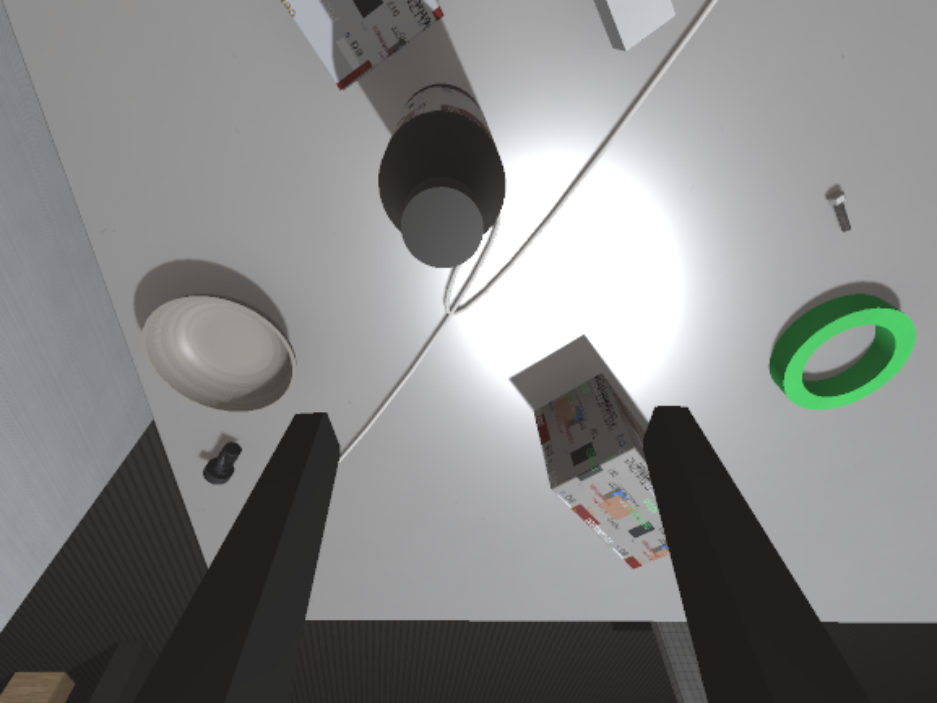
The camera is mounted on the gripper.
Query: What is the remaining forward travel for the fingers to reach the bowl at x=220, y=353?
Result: Roughly 22.4 centimeters
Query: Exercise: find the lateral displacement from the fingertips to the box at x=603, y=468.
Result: Right: 9.2 centimeters
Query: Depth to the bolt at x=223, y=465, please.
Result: Roughly 45.0 centimeters
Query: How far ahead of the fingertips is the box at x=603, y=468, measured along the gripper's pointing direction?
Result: Roughly 14.3 centimeters
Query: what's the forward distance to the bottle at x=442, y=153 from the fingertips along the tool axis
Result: Roughly 12.9 centimeters
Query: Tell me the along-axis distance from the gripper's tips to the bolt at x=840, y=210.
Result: Roughly 26.5 centimeters
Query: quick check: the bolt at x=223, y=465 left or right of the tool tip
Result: Left
